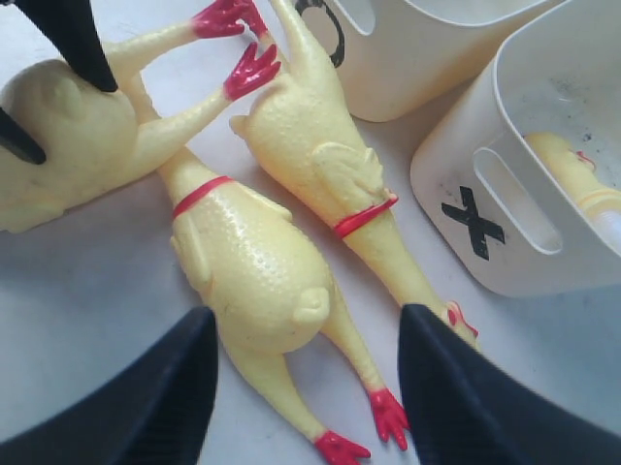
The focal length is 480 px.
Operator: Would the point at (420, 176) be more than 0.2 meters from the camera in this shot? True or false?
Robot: true
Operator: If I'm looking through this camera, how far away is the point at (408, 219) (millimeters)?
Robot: 414 millimeters
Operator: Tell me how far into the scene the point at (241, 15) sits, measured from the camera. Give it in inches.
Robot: 13.1 inches
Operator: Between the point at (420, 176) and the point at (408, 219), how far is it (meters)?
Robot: 0.040 meters
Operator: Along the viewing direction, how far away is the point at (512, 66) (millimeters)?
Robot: 361 millimeters
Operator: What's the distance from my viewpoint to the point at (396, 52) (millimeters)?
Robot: 341 millimeters
